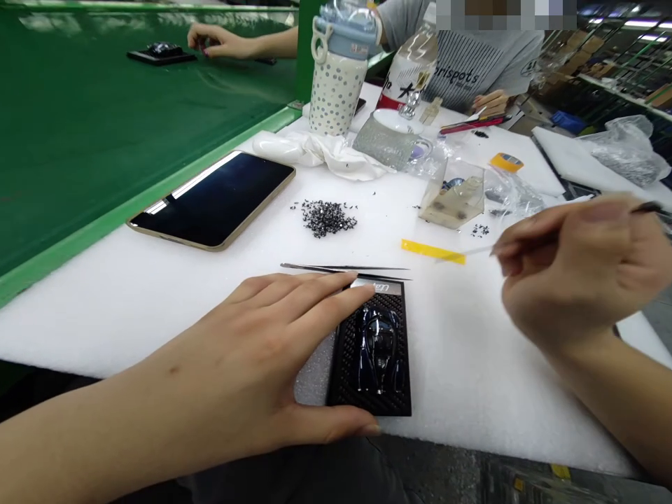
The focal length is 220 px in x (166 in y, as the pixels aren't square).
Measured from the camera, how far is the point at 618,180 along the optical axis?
57.0cm

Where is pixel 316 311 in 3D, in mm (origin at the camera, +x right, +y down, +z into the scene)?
(-11, 47, 131)

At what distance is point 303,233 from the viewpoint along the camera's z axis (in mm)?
225

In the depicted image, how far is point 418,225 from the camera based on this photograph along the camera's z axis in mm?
273

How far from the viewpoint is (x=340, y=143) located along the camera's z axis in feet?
1.028

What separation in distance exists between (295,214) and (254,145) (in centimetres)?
14.4

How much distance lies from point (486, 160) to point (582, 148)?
0.540 meters

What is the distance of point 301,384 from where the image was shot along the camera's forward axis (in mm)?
149

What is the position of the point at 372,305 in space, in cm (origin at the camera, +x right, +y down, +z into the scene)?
(3.1, 5.7, 17.5)

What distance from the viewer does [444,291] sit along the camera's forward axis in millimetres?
211

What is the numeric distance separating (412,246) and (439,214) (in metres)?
0.072

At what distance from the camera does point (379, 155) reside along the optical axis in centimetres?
32.9

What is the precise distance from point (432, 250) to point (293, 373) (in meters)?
0.208

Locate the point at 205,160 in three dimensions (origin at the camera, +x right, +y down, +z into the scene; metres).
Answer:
(-0.160, -0.150, 0.281)

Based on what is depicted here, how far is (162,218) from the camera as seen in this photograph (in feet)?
3.760

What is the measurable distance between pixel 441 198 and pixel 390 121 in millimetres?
165

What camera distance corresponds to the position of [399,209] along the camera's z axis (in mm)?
281
